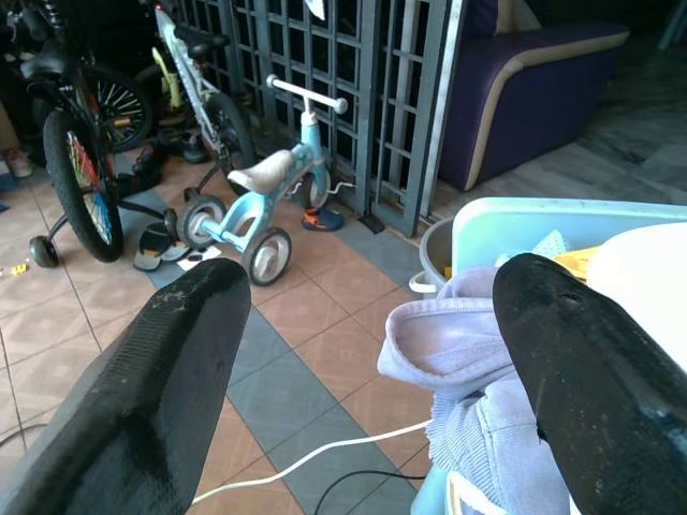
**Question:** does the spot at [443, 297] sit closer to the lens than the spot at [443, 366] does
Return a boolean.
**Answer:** False

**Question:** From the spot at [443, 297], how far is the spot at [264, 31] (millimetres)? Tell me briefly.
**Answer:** They're about 1420 millimetres apart.

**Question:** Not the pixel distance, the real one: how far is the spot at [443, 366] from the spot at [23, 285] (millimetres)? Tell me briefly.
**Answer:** Somewhere around 1301 millimetres.

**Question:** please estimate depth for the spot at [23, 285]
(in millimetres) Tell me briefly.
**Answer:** That's 1169 millimetres.

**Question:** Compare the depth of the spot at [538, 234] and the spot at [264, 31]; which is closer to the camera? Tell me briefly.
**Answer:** Going with the spot at [538, 234].

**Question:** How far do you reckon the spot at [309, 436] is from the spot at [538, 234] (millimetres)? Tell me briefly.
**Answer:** Straight line: 666 millimetres.

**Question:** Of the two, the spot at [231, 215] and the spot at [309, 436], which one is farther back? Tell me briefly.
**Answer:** The spot at [231, 215] lies farther out.

